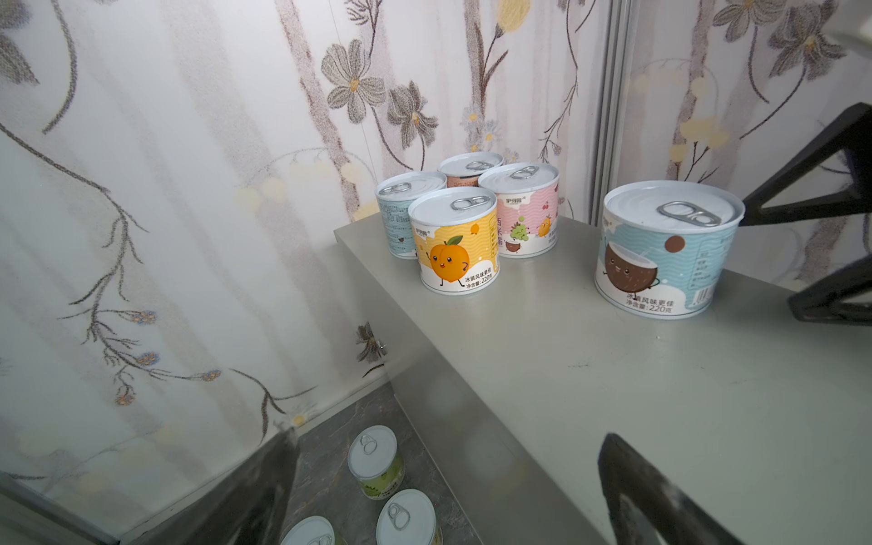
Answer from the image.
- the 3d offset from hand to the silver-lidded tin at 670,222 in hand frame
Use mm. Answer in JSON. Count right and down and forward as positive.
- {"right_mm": 135, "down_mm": -30, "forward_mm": 110}
